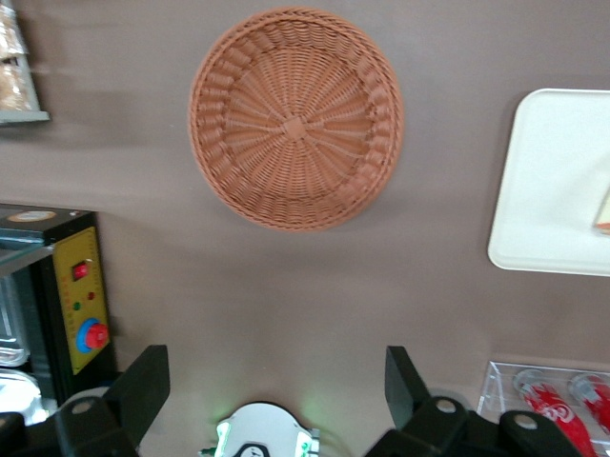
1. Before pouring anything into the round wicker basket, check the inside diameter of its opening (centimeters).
about 27 centimeters
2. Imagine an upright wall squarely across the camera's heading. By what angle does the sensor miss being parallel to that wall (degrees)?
about 71 deg
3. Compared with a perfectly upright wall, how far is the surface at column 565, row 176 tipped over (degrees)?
about 90 deg
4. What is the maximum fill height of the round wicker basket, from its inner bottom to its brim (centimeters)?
about 5 centimeters
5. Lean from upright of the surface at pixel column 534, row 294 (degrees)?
about 90 deg
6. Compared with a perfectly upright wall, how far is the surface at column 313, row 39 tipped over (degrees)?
about 31 deg
